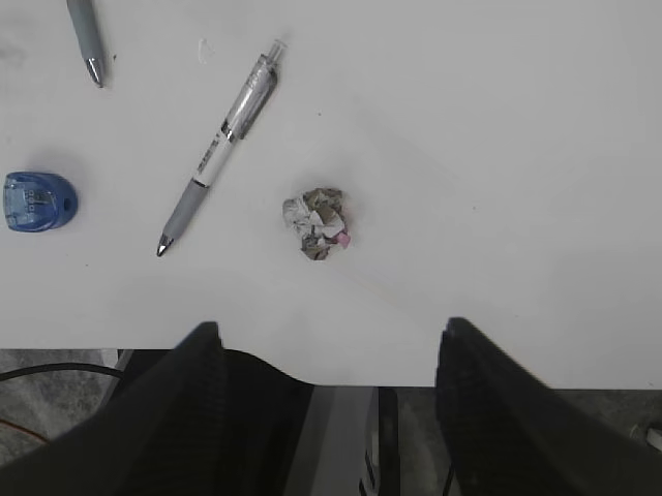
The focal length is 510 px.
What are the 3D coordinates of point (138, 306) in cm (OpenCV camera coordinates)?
(-12.8, 5.1, 33.4)

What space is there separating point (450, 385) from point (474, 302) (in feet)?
0.698

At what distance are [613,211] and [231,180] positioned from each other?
22.5cm

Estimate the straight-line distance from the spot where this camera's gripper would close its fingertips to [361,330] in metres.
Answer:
0.204

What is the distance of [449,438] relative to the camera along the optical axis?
0.355 ft

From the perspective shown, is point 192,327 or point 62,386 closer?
point 192,327

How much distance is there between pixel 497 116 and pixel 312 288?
0.492 feet

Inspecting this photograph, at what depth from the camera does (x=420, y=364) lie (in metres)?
0.320

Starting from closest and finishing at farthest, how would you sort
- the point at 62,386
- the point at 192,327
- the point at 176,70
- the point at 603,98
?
the point at 603,98 → the point at 176,70 → the point at 192,327 → the point at 62,386

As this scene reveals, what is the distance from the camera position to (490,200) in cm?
29.8

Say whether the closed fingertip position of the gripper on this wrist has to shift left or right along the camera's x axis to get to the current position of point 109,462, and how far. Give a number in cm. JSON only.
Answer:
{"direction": "left", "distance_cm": 2.7}

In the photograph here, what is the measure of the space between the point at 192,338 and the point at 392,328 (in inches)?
8.97

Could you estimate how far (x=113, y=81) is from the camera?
312 mm

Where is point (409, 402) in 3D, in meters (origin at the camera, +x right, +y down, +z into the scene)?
(0.174, 0.401, 1.168)

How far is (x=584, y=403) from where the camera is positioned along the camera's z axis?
3.574 feet

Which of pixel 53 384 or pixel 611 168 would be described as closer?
pixel 611 168

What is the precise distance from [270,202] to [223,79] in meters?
0.078

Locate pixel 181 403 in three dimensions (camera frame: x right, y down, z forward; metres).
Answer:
(-0.026, 0.030, 0.086)

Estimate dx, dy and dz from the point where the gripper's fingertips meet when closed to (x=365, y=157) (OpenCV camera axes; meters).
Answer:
(0.021, -0.068, 0.181)

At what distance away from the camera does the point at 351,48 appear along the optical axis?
29.3cm

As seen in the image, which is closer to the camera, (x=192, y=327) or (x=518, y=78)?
(x=518, y=78)

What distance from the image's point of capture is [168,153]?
0.315 meters

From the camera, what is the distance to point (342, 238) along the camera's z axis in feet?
0.961

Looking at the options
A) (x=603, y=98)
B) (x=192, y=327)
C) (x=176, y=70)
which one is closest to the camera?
(x=603, y=98)

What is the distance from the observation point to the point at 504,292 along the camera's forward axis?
30.7 cm

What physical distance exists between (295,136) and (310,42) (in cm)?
5.4

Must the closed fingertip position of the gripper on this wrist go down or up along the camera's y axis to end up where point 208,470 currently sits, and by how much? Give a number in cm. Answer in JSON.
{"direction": "down", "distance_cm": 2.4}
